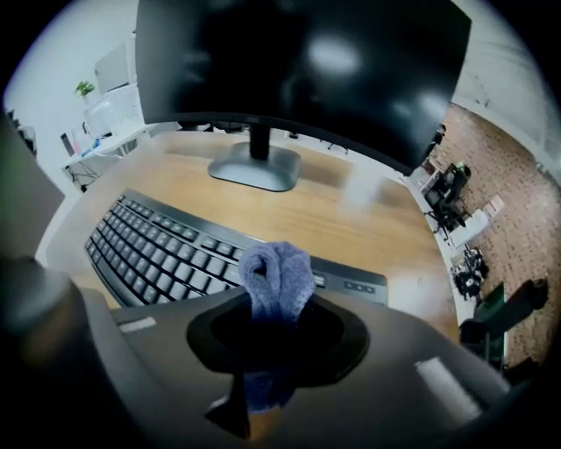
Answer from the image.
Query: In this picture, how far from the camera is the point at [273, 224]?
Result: About 18.4cm.
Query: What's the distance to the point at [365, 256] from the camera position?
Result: About 17.1cm.
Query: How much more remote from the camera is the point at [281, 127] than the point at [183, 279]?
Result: About 9.2cm.
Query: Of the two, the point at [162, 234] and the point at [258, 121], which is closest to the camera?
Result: The point at [162, 234].
